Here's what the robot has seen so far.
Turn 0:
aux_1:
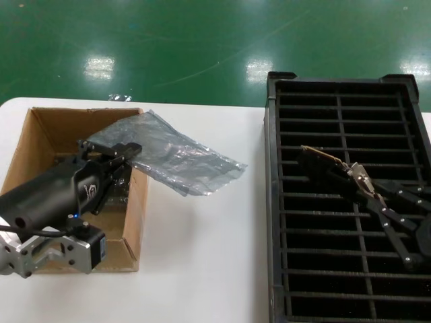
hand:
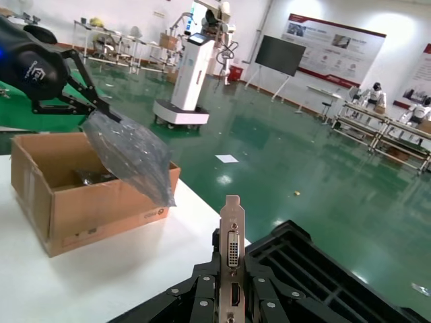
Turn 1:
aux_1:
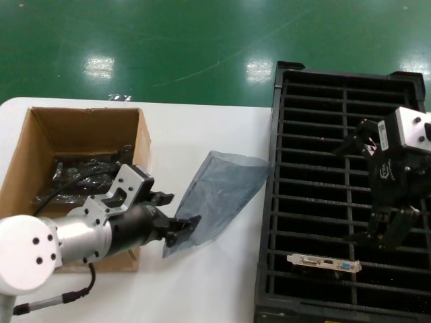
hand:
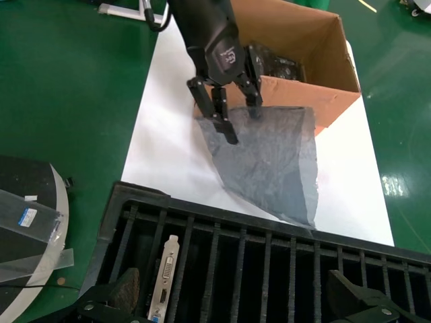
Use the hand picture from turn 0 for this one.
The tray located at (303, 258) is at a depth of 0.57 m.
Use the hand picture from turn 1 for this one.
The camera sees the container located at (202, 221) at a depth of 0.38 m.
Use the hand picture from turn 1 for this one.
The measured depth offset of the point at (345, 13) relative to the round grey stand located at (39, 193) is 1.42 m.
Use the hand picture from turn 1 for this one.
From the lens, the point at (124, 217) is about 0.35 m away.
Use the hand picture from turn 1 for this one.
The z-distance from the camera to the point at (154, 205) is 0.36 m.
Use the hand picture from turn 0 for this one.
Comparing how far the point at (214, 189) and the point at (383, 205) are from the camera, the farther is the point at (383, 205).
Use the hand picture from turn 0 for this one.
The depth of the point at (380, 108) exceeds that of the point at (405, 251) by 3.17 m.
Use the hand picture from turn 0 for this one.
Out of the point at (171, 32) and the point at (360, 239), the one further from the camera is the point at (171, 32).
